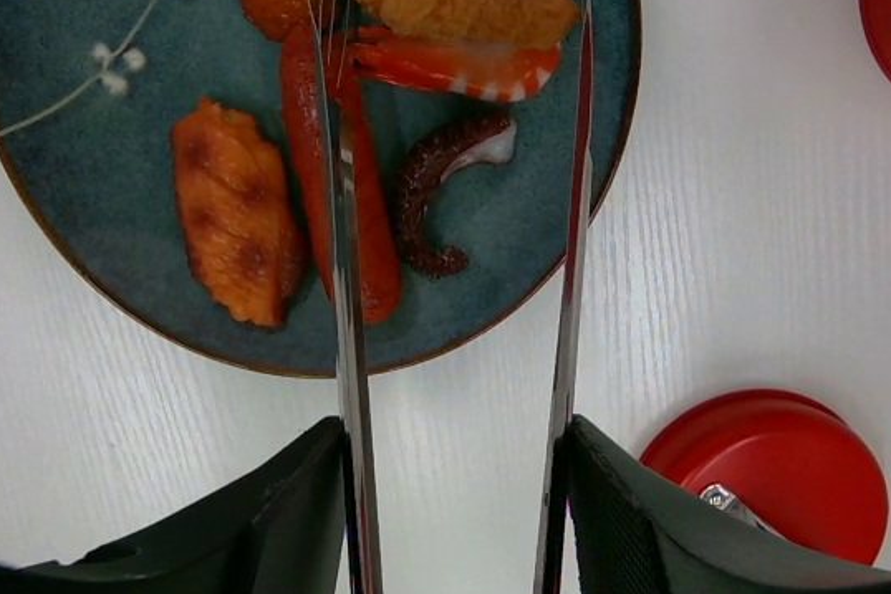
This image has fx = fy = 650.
left shift needed to align gripper with the food located at (247,252)? (Y/N) -> Y
The dark blue-grey plate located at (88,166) — left of the gripper or not? (Y/N) -> Y
If I'm looking through this camera, how far away is the dark blue-grey plate? -> approximately 8.5 in
Report the distance the food located at (247,252) lies ahead of the fingertips along the gripper's heading. -> approximately 3.2 in
